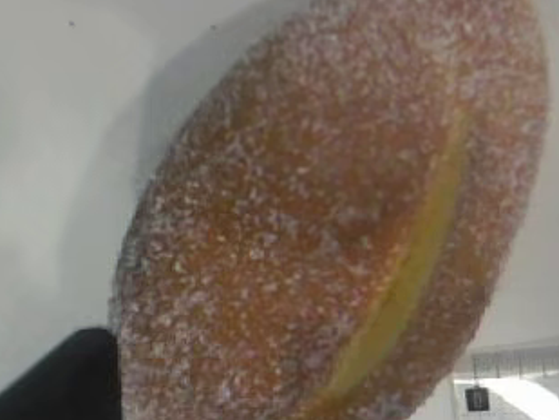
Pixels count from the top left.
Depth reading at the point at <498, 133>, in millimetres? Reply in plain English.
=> Looks like 143 millimetres.
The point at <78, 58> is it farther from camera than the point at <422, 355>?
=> yes
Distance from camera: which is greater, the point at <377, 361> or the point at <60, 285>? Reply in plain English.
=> The point at <60, 285> is further away.
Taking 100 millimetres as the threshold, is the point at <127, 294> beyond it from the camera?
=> yes
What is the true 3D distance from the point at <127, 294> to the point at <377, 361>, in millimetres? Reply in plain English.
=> About 43 millimetres, straight-line.
